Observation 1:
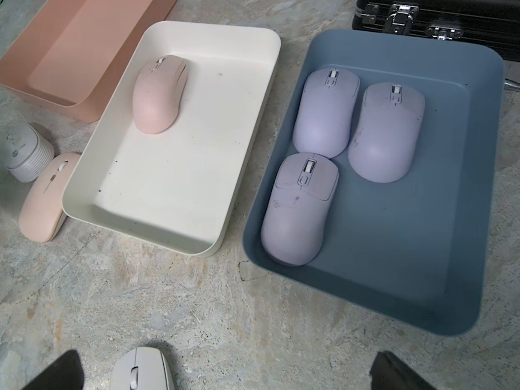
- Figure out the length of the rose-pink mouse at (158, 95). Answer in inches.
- In the real world, the longest dimension of the rose-pink mouse at (158, 95) is about 4.0 inches.
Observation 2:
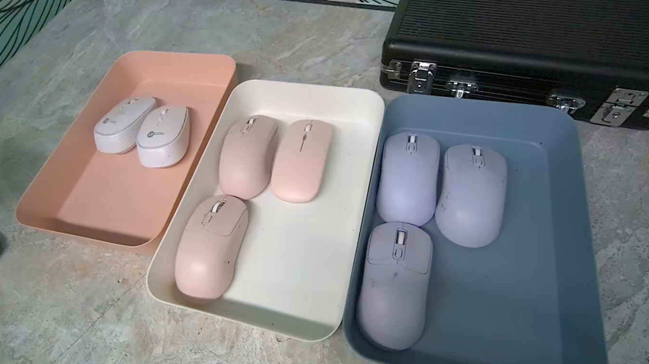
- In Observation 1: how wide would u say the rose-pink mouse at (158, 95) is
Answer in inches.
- The rose-pink mouse at (158, 95) measures 2.4 inches across.
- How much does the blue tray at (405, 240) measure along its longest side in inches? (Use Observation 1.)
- Judging from the image, the blue tray at (405, 240) is about 10.7 inches long.
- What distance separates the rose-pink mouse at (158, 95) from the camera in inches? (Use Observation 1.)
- The rose-pink mouse at (158, 95) is at a depth of 14.1 inches.
